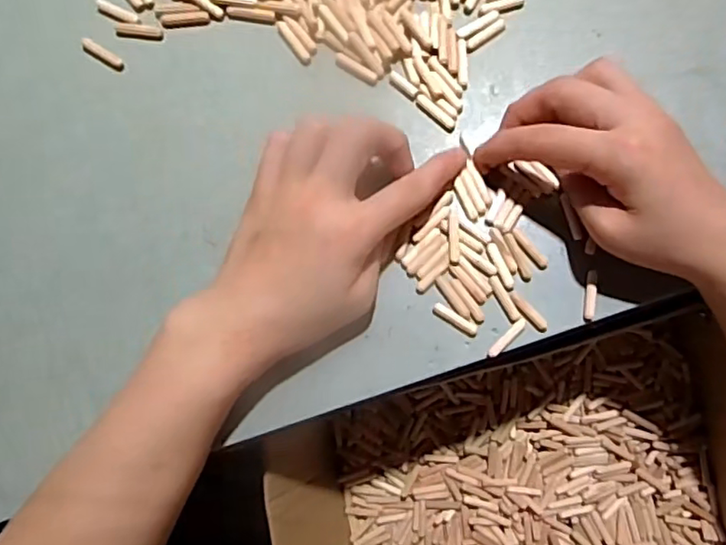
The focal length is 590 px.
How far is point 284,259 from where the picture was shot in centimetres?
32.0

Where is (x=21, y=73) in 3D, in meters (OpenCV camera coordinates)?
(-0.207, -0.120, 0.413)

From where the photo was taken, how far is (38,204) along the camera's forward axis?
39.8 cm

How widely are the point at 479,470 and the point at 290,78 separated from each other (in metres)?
0.325

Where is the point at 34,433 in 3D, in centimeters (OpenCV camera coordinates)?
(-19.1, 9.7, 37.0)

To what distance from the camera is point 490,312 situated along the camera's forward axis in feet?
1.138

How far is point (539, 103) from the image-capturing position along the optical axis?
32.9 centimetres

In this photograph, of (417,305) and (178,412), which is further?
(417,305)

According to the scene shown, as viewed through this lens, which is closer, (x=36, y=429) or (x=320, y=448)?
(x=36, y=429)

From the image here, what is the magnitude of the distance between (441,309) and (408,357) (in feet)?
0.113

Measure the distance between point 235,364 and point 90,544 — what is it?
4.39 inches

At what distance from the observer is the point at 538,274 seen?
0.348 m

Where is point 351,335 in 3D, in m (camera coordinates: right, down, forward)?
(-0.006, 0.038, 0.354)

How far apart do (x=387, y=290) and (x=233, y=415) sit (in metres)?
0.114

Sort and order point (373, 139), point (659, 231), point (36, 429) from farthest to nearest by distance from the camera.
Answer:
point (36, 429) → point (373, 139) → point (659, 231)

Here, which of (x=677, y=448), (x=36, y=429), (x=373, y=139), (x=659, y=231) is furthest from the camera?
(x=677, y=448)

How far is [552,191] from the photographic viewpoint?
352 mm

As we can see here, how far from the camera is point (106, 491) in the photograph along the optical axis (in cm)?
30.5

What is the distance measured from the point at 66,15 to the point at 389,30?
7.91 inches

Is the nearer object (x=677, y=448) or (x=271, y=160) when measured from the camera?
(x=271, y=160)

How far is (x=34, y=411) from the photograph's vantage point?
373mm

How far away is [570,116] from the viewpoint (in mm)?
315

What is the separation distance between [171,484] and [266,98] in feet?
0.766
